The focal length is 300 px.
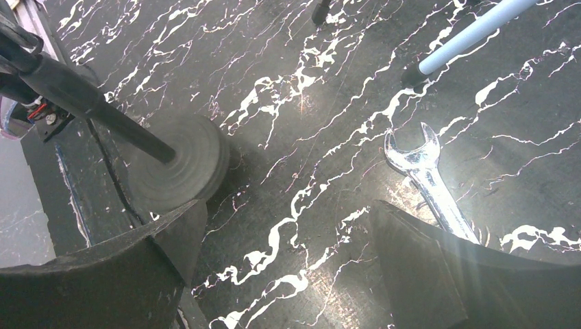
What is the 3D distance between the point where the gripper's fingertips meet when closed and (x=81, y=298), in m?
0.098

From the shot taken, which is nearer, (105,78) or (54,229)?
(54,229)

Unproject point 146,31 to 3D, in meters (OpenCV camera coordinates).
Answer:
(-0.227, -0.213, 0.462)

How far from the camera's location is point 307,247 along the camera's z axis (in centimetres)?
28.0

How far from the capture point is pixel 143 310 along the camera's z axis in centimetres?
8.7

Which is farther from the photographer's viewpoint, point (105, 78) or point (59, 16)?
point (59, 16)

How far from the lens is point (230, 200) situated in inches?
12.71

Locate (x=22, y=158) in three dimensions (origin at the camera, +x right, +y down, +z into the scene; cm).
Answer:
(-44.3, -1.5, 48.4)

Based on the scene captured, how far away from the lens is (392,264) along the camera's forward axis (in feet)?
0.382

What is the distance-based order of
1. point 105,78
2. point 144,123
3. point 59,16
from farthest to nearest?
point 59,16, point 105,78, point 144,123

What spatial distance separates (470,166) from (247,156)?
216 millimetres

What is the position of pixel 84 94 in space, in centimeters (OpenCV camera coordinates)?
(-13.7, -4.8, 19.6)

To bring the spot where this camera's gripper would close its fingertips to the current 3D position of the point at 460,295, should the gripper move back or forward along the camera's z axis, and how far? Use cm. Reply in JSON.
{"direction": "back", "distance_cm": 7.9}

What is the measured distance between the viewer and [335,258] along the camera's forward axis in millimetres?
268

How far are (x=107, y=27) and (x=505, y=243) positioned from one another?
2.070 feet

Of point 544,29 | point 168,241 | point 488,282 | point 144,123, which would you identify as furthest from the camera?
point 144,123

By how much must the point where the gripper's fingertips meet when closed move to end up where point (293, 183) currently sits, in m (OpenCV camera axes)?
(0.004, -0.003, 0.153)

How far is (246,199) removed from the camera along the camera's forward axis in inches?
12.45

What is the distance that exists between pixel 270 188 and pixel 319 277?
0.328ft

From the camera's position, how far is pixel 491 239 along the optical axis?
0.755 ft

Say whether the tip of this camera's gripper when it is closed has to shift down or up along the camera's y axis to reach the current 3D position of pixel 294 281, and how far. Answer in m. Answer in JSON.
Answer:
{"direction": "down", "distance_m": 0.086}

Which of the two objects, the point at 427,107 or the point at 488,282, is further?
the point at 427,107

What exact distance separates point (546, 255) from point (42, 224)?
1.912 ft

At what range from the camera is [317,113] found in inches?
12.39

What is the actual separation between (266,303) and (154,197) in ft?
0.481

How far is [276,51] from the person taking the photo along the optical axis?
358 millimetres

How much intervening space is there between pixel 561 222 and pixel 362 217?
0.476 feet
